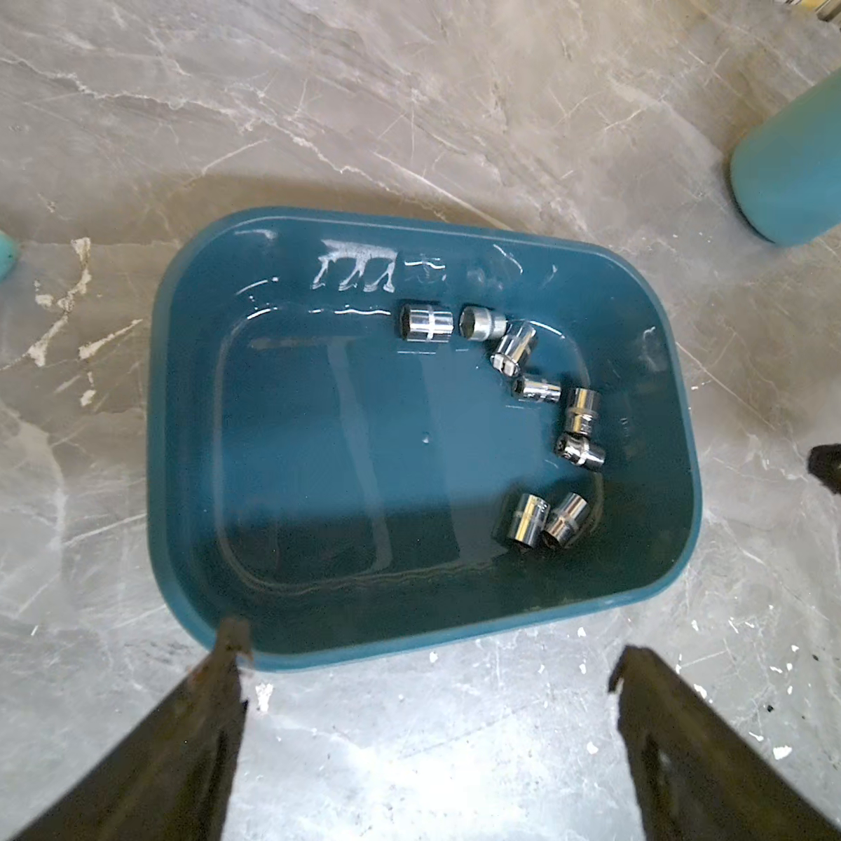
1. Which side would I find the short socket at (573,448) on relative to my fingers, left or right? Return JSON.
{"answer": "right"}
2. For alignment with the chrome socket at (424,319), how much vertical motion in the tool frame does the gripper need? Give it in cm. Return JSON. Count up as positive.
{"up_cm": 1.4}
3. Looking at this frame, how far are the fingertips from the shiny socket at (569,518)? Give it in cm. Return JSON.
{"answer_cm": 18.2}
